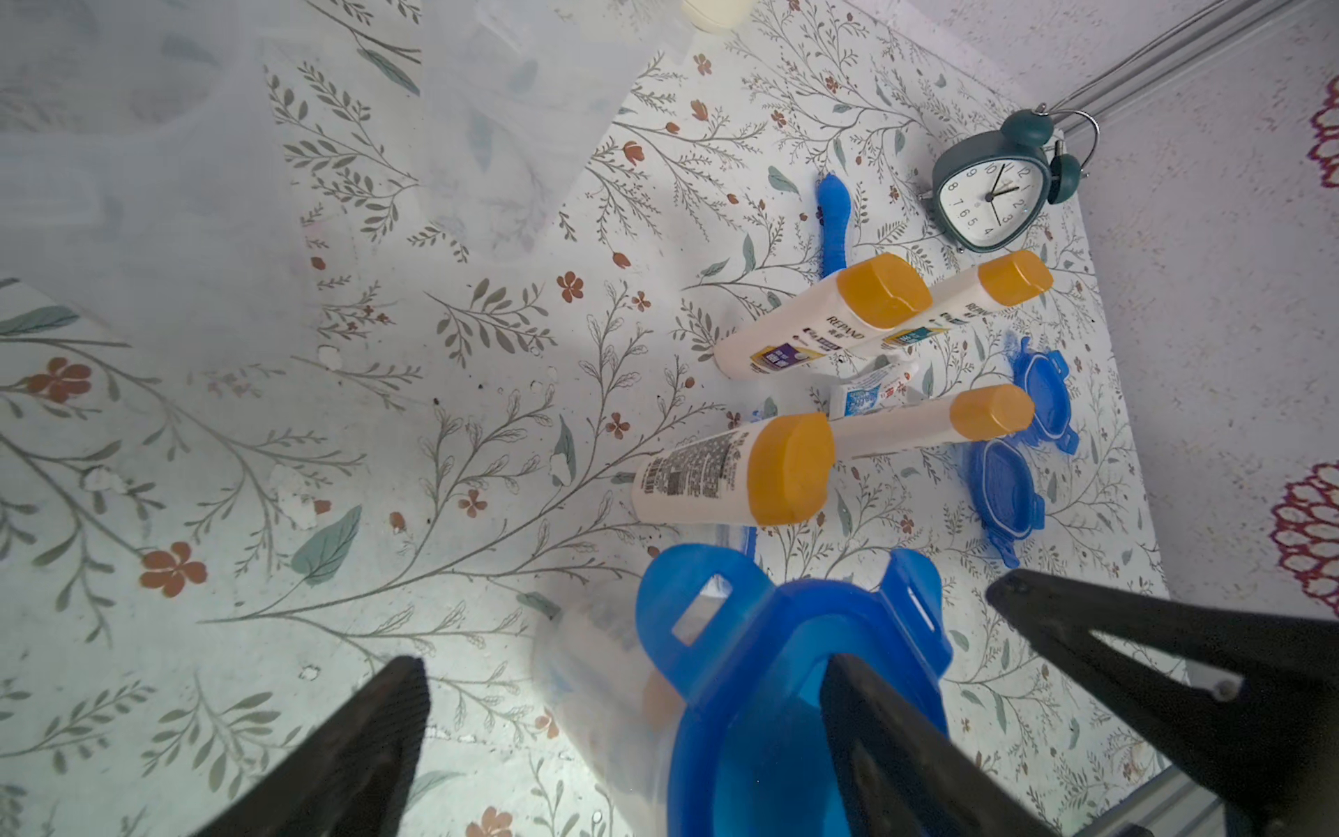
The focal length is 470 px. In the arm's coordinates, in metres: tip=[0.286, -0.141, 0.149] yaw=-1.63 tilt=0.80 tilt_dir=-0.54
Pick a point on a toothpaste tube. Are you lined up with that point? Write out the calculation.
Toothpaste tube: pixel (869, 388)
Going straight down, the gripper lands at: (507, 593)
Offset right in the image ≈ 0.262 m
Offset up in the image ≈ 0.125 m
Image right, in the arm's axes = (cos(yaw), sin(yaw)) = (cos(-1.63), sin(-1.63)) = (-0.059, -0.998)
Image up, in the arm's axes = (-sin(yaw), cos(yaw)) = (0.998, -0.059)
Move = offset right · image right + offset up · image up = 0.262 · (-0.059, -0.998) + 0.125 · (0.998, -0.059) = (0.109, -0.269) m
New position = tip + move = (0.286, -0.141) + (0.109, -0.269) = (0.395, -0.410) m
Distance to move = √(0.109² + (-0.269)²) = 0.290 m
Lined up (within 0.02 m)? 0.290 ≥ 0.02, so no
